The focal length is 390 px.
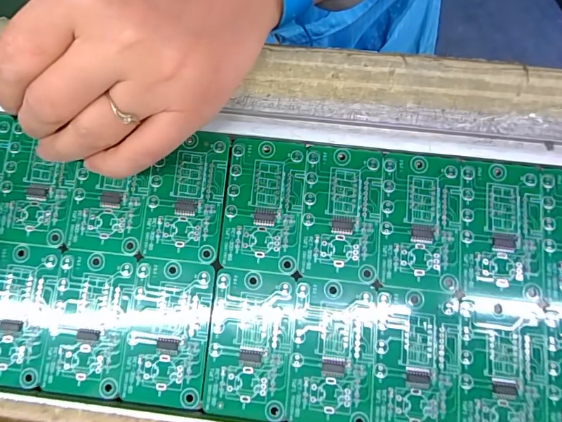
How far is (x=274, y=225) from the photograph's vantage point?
18.5 centimetres

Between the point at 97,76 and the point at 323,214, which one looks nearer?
the point at 97,76

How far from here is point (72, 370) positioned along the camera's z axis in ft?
0.577

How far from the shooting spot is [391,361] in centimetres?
18.4

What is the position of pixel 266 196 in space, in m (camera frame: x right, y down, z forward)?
(-0.008, -0.007, 0.186)

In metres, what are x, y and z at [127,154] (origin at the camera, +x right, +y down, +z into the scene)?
(-0.063, -0.024, 0.153)

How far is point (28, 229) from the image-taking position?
0.179 meters

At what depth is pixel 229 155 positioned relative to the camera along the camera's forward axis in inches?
7.37

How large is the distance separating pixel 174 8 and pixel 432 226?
14.6 cm

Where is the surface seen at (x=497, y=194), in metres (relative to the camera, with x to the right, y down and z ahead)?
(0.100, -0.009, 0.194)

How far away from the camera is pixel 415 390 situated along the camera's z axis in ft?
0.602

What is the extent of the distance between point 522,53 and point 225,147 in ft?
1.328

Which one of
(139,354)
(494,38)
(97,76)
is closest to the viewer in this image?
(97,76)

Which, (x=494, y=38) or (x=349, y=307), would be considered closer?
(x=349, y=307)

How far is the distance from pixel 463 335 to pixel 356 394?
0.054 meters

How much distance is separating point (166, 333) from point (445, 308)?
12.5 cm

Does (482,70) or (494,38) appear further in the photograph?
(494,38)

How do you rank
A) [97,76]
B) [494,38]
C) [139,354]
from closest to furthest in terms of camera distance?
[97,76]
[139,354]
[494,38]

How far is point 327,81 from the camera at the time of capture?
0.182 meters

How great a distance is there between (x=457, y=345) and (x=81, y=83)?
0.190 m

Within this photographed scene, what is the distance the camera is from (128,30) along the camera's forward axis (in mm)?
122

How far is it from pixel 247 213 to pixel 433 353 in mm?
102

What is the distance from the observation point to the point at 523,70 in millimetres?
188
